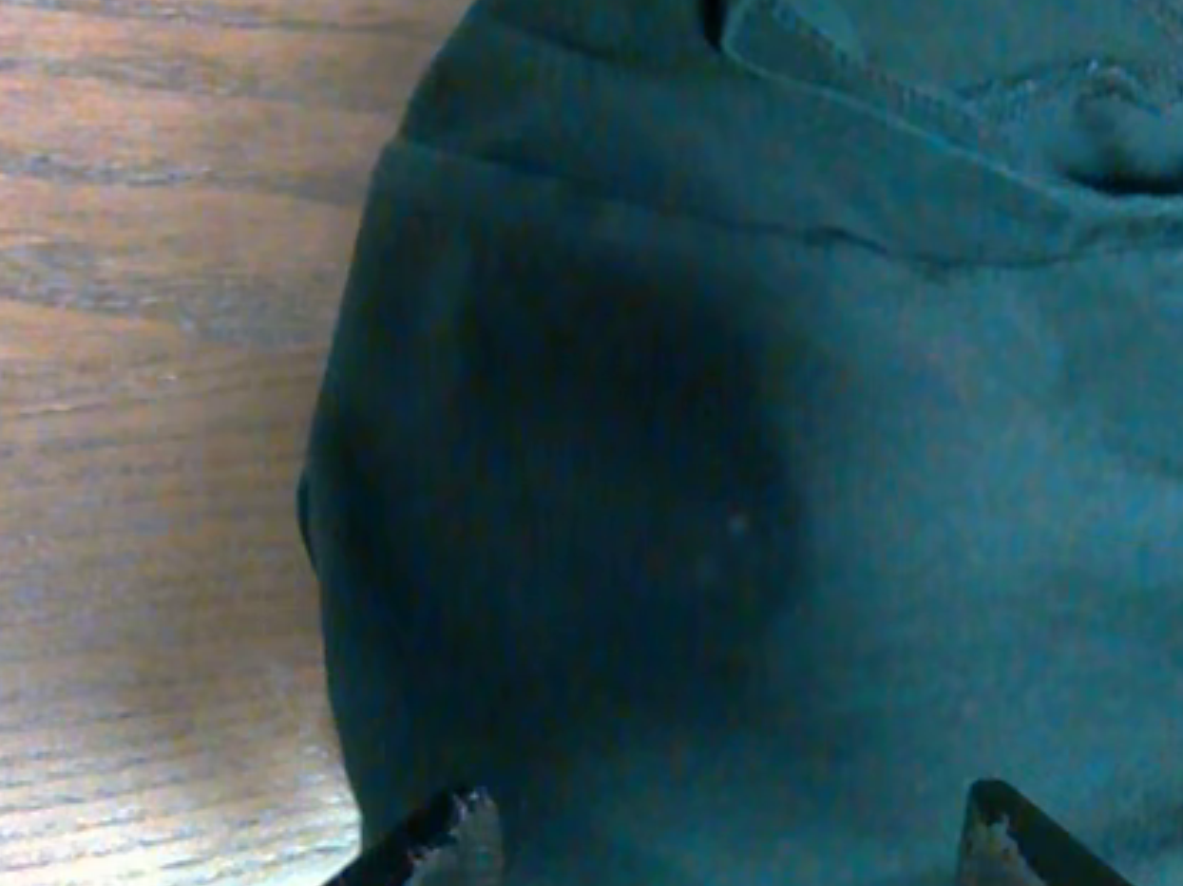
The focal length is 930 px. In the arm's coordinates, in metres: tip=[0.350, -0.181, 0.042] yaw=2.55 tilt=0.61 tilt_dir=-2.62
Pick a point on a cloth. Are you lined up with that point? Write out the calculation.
Cloth: at (936, 477)
Spot straight below the gripper: (604, 744)
Offset right in the image ~ 0.057 m
Offset up in the image ~ 0.044 m
Image right, in the arm's axes = (cos(yaw), sin(yaw)) = (cos(2.55), sin(2.55)) = (-0.830, 0.558)
Image up, in the arm's axes = (-sin(yaw), cos(yaw)) = (-0.558, -0.830)
Move = offset right * image right + offset up * image up = 0.057 * (-0.830, 0.558) + 0.044 * (-0.558, -0.830) = (-0.072, -0.005) m
Goal = tip + move = (0.350, -0.181) + (-0.072, -0.005) = (0.278, -0.186) m
Length of the move = sqrt((-0.072)**2 + (-0.005)**2) = 0.072 m
Lined up (within 0.02 m)? 0.072 >= 0.02, so no
